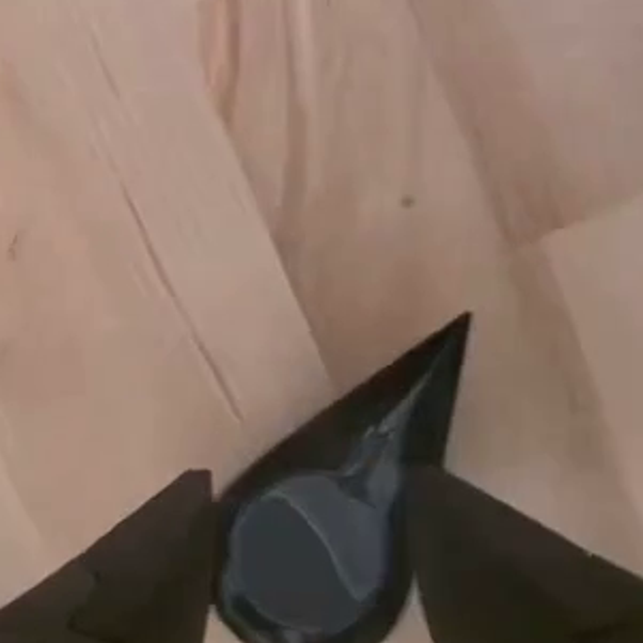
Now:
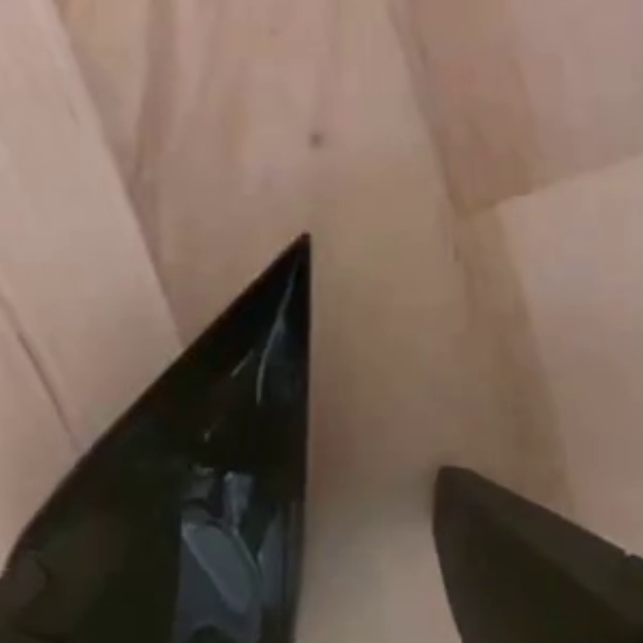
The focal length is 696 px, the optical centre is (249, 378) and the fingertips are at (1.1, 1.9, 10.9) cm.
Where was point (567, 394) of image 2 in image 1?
[603, 368]
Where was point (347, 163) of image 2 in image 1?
[430, 217]
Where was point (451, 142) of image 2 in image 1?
[502, 195]
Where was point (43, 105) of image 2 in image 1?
[218, 192]
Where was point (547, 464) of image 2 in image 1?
[593, 421]
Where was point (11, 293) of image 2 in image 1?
[198, 322]
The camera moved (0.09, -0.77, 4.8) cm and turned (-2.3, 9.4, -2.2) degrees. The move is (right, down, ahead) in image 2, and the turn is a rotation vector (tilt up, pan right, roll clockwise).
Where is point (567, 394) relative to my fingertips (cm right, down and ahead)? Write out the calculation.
Match in image 1: (603, 368)
Lens distortion: small
Without the rotation = (603, 368) rotated by (2.3, -9.4, 2.2) degrees = (470, 352)
Disparity in x = 470 - 567 = -97 px
Pixels from centre = 470 - 249 = 221 px
Depth = (focal length * move right - pixels from centre * move ahead) / disparity = (696 * 0.09 - 221 * 4.8) / (-97) = (62.64 - 1060.8) / (-97) = -998.16 / (-97) = 10.3 cm
Right of the camera = (x - centre x) * depth / focal length = (567 - 249) * 10.3 / 696 = 4.7 cm
Down from the camera = (y - centre y) * depth / focal length = (394 - 378) * 10.3 / 696 = 0.2 cm
From the fingertips = (right, down, depth) - fingertips = (4.7, 0.2, 10.3) - (1.1, 1.9, 10.9) = (3.6, -1.7, -0.6) cm
Is that point where the fingertips would close? maybe
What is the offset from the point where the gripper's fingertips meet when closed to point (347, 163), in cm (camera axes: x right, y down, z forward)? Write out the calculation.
Match in image 1: (430, 217)
Lens distortion: small
Without the rotation = (430, 217) rotated by (2.3, -9.4, 2.2) degrees = (320, 197)
Disparity in y = 197 - 163 = 34 px
Pixels from centre = 197 - 378 = -181 px
Depth = (focal length * move down - pixels from centre * move ahead) / disparity = (696 * (-0.77) - (-181) * 4.8) / 34 = (-535.92 - (-868.8)) / 34 = 332.88 / 34 = 9.8 cm
Right of the camera = (x - centre x) * depth / focal length = (347 - 249) * 9.8 / 696 = 1.4 cm
Down from the camera = (y - centre y) * depth / focal length = (163 - 378) * 9.8 / 696 = -3.0 cm
From the fingertips = (right, down, depth) - fingertips = (1.4, -3.0, 9.8) - (1.1, 1.9, 10.9) = (0.3, -4.9, -1.1) cm
Is that point where the fingertips would close? no
